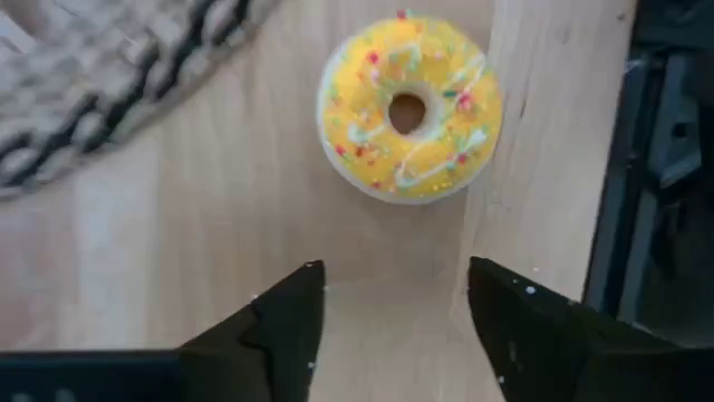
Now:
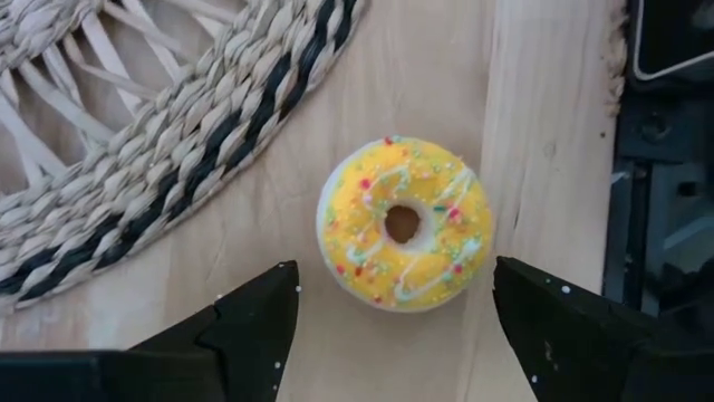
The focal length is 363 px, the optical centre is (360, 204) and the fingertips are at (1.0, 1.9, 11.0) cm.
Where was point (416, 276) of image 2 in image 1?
[418, 162]
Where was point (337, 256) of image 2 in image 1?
[337, 135]
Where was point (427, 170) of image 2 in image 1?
[440, 50]
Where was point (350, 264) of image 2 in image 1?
[351, 143]
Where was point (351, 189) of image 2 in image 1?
[358, 63]
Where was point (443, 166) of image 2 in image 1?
[457, 47]
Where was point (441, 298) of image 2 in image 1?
[442, 188]
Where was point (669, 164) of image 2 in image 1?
[688, 54]
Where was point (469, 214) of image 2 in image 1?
[479, 101]
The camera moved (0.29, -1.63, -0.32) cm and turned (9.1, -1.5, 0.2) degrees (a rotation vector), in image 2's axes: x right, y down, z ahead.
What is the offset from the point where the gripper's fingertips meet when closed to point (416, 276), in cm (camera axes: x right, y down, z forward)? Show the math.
Same point in image 1: (418, 162)
Lens distortion: small
Without the rotation = (418, 162) rotated by (-9.1, 1.5, -0.2) degrees = (427, 220)
Shift in y = 220 − 276 = -56 px
Pixels from centre = 220 − 204 = 16 px
Depth = (focal length × move down − pixels from centre × move ahead) / shift = (363 × (-1.63) − 16 × (-0.32)) / (-56) = (-591.69 − (-5.12)) / (-56) = -586.57 / (-56) = 10.5 cm
Right of the camera = (x − centre x) × depth / focal length = (416 − 360) × 10.5 / 363 = 1.6 cm
Down from the camera = (y − centre y) × depth / focal length = (276 − 204) × 10.5 / 363 = 2.1 cm
Offset = (right, down, depth) − fingertips = (1.6, 2.1, 10.5) − (1.0, 1.9, 11.0) = (0.6, 0.2, -0.5) cm
Between the fingers? yes
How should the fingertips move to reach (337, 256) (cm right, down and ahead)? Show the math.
Same point in image 1: (337, 135)
Lens distortion: small
Without the rotation = (337, 135) rotated by (-9.1, 1.5, -0.2) degrees = (347, 194)
Shift in y = 194 − 256 = -62 px
Pixels from centre = 194 − 204 = -10 px
Depth = (focal length × move down − pixels from centre × move ahead) / shift = (363 × (-1.63) − (-10) × (-0.32)) / (-62) = (-591.69 − 3.2) / (-62) = -594.89 / (-62) = 9.6 cm
Right of the camera = (x − centre x) × depth / focal length = (337 − 360) × 9.6 / 363 = -0.6 cm
Down from the camera = (y − centre y) × depth / focal length = (256 − 204) × 9.6 / 363 = 1.4 cm
Offset = (right, down, depth) − fingertips = (-0.6, 1.4, 9.6) − (1.0, 1.9, 11.0) = (-1.6, -0.5, -1.4) cm
Between the fingers? yes
